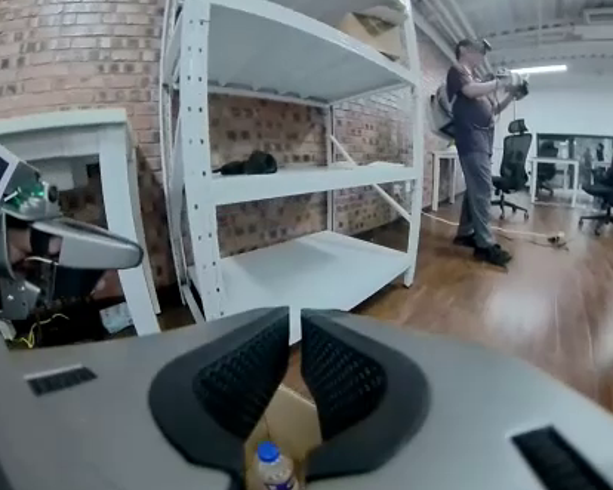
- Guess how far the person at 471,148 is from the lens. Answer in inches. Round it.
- Somewhere near 48 in.
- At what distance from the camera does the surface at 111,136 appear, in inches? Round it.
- I'd estimate 11 in.
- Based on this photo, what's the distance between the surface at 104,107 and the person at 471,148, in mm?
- Around 2043 mm, point to point.
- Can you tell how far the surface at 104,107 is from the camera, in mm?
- Around 574 mm.
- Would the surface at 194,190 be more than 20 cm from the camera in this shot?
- yes
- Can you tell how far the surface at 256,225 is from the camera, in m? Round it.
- The camera is 1.18 m from the surface at 256,225.
